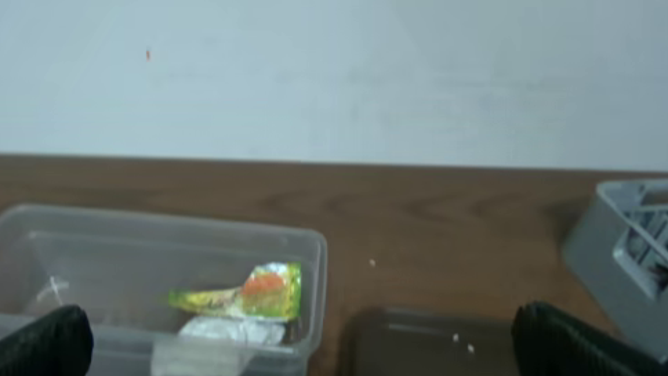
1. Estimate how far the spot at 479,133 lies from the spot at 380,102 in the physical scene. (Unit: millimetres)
Around 162 millimetres.
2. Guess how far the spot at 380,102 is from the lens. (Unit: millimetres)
Around 646 millimetres.
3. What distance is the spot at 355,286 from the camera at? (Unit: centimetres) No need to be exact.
Around 51 centimetres.
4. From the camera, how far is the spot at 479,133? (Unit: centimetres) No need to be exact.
Around 68 centimetres.
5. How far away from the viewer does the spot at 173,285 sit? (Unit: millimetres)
Around 472 millimetres.
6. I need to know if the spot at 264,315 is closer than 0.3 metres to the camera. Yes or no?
No.
